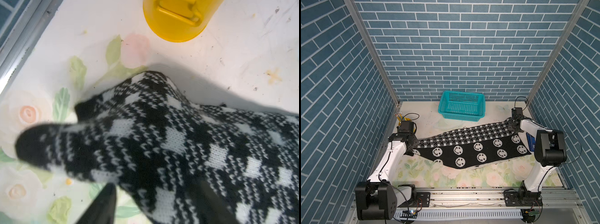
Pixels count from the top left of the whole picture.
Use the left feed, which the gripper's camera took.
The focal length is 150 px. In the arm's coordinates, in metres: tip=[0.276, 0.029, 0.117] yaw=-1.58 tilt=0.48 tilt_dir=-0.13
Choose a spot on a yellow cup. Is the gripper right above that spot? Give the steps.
Yellow cup: pixel (177, 0)
Going straight down, the gripper lands at: (151, 137)
Error right in the picture ≈ 0.019 m
Error up in the picture ≈ 0.121 m
Picture right, in the arm's axes = (cos(yaw), sin(yaw)) = (cos(-1.58), sin(-1.58)) = (-0.009, -1.000)
Picture up, in the arm's axes = (-sin(yaw), cos(yaw)) = (1.000, -0.009)
Move = error right · picture right + error up · picture up = 0.019 · (-0.009, -1.000) + 0.121 · (1.000, -0.009) = (0.121, -0.020) m
Target = tip + move = (0.276, 0.029) + (0.121, -0.020) = (0.397, 0.009) m
Distance to move = √(0.121² + (-0.020)²) = 0.123 m
Lined up (within 0.02 m)? 0.123 ≥ 0.02, so no
